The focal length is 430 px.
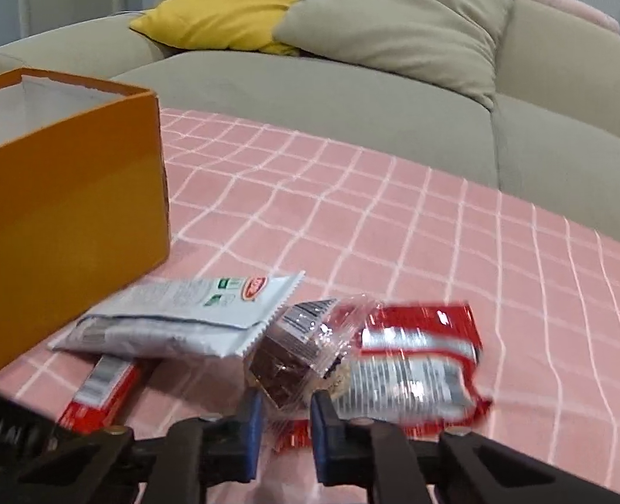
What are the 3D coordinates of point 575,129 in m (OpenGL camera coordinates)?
(0.562, 0.273, -0.782)

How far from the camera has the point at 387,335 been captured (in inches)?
8.81

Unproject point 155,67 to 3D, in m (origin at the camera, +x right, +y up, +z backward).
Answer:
(-0.305, 0.379, -0.792)

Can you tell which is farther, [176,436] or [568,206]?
[568,206]

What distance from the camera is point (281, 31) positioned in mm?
838

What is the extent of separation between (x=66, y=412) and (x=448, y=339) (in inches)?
7.92

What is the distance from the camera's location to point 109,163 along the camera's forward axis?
0.221 m

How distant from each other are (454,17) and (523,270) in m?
0.736

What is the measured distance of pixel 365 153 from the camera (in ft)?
1.567

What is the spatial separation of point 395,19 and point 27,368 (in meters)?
0.876

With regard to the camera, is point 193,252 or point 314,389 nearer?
point 314,389

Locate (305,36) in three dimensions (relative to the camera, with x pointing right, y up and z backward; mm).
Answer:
(-4, 445, -827)

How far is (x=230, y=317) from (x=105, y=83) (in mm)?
186

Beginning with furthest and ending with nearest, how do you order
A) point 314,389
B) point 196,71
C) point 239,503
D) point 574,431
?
point 196,71, point 574,431, point 239,503, point 314,389

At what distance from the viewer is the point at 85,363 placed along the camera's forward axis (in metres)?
0.212

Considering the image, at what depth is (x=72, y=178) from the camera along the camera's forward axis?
0.667 feet

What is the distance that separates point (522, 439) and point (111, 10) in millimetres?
3232

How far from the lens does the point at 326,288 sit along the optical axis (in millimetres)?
285

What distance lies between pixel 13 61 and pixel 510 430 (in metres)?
0.989

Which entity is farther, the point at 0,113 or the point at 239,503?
the point at 0,113

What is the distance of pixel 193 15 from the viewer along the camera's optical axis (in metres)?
0.887

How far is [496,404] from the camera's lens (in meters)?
0.216

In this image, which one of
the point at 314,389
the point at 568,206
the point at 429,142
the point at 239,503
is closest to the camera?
the point at 314,389
